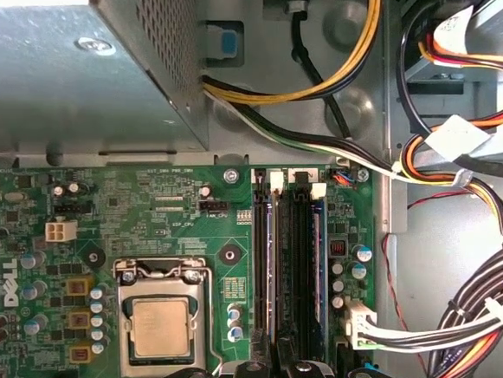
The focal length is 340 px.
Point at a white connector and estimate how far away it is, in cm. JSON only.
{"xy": [357, 314], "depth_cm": 17.1}
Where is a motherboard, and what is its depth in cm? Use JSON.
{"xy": [122, 276], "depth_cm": 18.8}
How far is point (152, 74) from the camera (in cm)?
7.9
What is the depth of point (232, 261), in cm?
19.1
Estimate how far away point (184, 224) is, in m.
0.190
